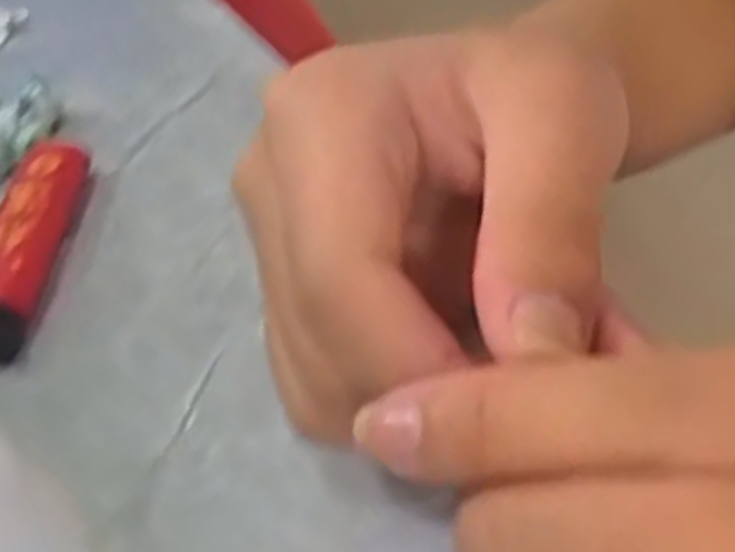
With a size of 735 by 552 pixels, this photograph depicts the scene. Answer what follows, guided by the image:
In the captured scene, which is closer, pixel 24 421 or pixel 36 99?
pixel 24 421

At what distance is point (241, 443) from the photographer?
0.685ft

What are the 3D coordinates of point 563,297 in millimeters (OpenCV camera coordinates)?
(30, 3, 162)

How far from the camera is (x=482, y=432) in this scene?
0.140 meters

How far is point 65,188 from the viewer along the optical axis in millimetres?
279

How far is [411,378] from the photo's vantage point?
0.155 metres

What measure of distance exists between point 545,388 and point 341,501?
0.233ft

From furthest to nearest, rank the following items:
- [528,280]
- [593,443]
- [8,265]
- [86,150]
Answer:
[86,150], [8,265], [528,280], [593,443]

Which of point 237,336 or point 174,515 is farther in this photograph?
point 237,336

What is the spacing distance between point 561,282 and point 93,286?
0.131 metres

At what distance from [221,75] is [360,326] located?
0.627ft

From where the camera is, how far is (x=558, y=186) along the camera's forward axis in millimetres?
169

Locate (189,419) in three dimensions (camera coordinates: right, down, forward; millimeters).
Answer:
(-37, 30, 217)

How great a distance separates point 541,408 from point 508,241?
3.8 centimetres

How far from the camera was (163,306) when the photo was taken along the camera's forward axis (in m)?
0.246

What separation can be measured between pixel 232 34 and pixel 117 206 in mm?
97

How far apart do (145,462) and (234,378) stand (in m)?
0.027

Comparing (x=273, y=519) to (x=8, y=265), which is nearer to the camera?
(x=273, y=519)

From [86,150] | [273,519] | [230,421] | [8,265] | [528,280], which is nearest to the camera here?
[528,280]

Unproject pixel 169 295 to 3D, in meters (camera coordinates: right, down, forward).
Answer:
(-0.047, 0.005, 0.249)

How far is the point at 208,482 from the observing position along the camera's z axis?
0.666 ft

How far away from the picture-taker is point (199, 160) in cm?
30.0

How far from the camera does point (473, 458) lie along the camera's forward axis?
140 millimetres
